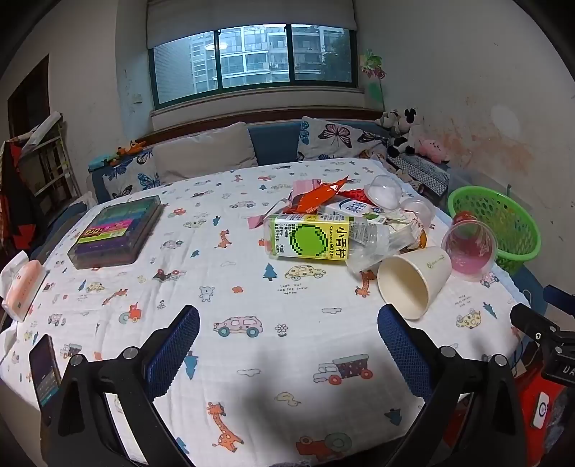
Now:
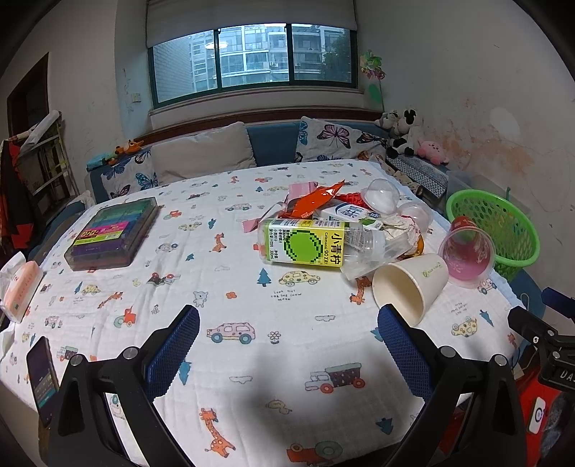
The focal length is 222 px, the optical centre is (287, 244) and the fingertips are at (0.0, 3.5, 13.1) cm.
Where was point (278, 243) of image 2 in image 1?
[284, 237]
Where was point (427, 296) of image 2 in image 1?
[431, 288]
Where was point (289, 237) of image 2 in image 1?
[295, 231]
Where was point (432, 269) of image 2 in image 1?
[436, 261]
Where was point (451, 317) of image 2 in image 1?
[455, 309]
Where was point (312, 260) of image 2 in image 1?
[317, 255]
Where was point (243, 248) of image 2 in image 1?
[248, 244]
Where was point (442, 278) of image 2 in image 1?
[446, 271]
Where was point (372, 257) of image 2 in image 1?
[377, 250]
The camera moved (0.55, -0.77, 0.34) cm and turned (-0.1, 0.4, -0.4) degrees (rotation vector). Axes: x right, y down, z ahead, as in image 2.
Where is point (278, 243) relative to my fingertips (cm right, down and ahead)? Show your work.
Same point in image 1: (284, 237)
Lens distortion: small
Without the rotation = (284, 237) rotated by (0.1, -0.4, 0.4) degrees = (282, 237)
Disparity in y = 237 - 243 = -6 px, too small to triangulate
Depth by eye ≈ 28.4 cm
Right of the camera = (x - centre x) * depth / focal length = (278 - 287) * 28.4 / 222 = -1.2 cm
Down from the camera = (y - centre y) * depth / focal length = (243 - 244) * 28.4 / 222 = -0.1 cm
From the fingertips = (right, down, depth) - fingertips = (-1.2, -0.1, 28.4) - (0.0, 3.5, 13.1) = (-1.2, -3.6, 15.3) cm
Would the fingertips close on that exact spot? no
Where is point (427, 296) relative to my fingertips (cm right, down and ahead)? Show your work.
Same point in image 1: (431, 288)
Lens distortion: too large to triangulate
Depth by eye ≈ 18.5 cm
Right of the camera ≈ 14.0 cm
Down from the camera ≈ 5.2 cm
From the fingertips = (right, down, depth) - fingertips = (14.0, 5.2, 18.5) - (0.0, 3.5, 13.1) = (14.0, 1.7, 5.4) cm
Would the fingertips close on that exact spot? no
